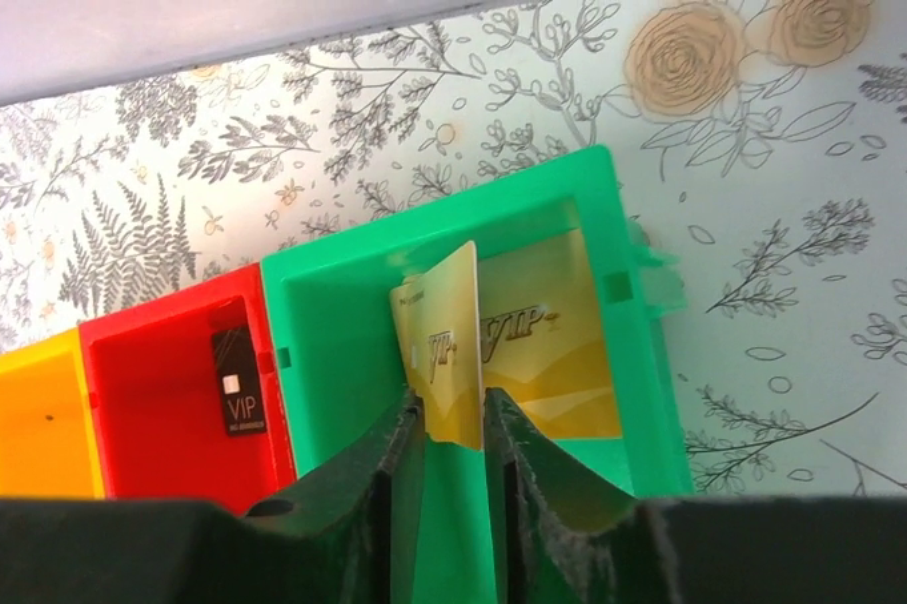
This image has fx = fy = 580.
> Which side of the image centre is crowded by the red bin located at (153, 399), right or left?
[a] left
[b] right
a
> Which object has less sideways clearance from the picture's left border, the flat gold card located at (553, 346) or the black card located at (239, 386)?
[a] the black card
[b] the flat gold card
a
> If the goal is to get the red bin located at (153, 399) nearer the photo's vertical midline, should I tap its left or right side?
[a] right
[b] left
b
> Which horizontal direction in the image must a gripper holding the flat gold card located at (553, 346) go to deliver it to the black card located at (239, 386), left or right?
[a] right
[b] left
b
